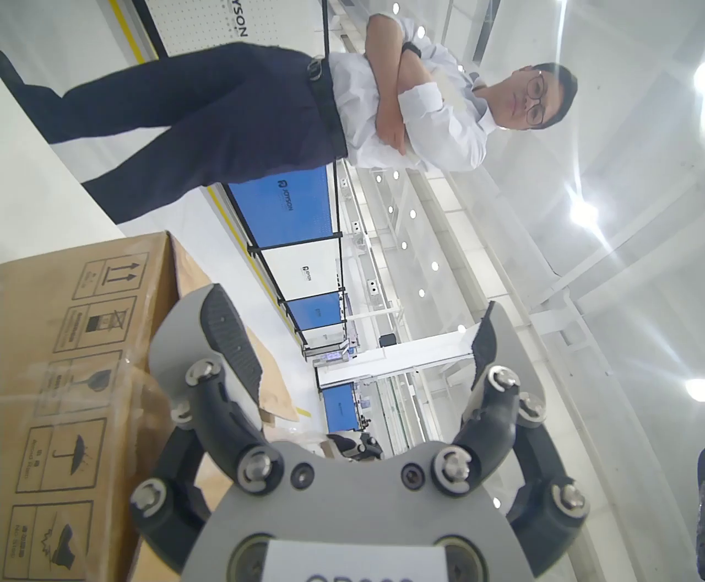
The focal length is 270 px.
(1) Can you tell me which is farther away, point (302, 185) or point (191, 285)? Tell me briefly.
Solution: The more distant is point (302, 185).
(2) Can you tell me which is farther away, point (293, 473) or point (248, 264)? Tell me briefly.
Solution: The more distant is point (248, 264).
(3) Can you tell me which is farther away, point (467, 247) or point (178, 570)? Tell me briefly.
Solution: The more distant is point (467, 247).
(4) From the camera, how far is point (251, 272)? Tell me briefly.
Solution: I'd say 10.5ft.
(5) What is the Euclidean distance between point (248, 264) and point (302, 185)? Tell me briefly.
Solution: Best guess: 3.8ft.
